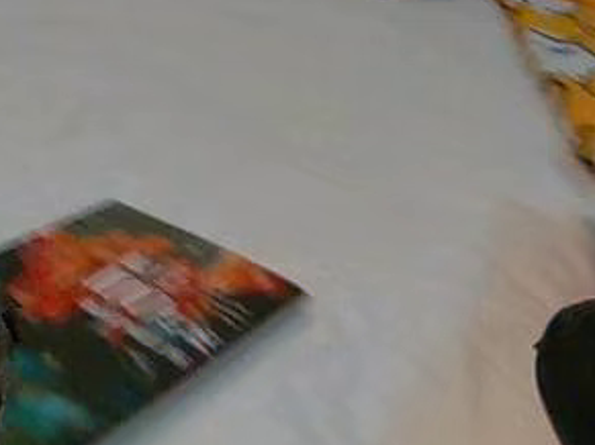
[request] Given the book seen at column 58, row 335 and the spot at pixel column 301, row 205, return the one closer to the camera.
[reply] The book seen at column 58, row 335, by the look of it.
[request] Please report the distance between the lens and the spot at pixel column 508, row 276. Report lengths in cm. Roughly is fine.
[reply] 50 cm, roughly.
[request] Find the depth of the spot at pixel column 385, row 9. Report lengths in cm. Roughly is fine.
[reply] Looks like 102 cm.
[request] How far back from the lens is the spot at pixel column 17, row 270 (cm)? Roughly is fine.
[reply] Its depth is about 41 cm.
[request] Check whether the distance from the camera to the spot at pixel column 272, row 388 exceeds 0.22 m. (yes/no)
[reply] Yes.
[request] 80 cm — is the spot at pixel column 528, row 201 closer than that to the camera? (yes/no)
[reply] Yes.
